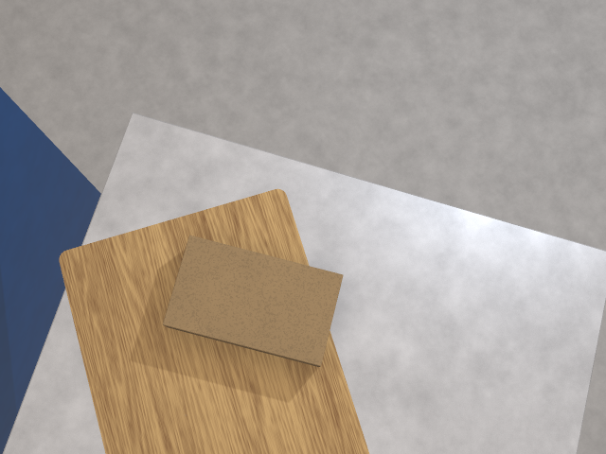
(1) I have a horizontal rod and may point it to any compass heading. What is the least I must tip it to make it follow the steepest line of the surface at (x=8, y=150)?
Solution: Roughly 90 deg
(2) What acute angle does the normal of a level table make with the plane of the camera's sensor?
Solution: Roughly 77 deg
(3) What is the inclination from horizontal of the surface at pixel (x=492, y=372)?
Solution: Roughly 0 deg
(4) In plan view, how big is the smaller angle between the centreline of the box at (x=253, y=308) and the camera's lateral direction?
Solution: Roughly 14 deg
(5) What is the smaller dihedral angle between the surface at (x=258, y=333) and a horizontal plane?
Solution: Roughly 0 deg
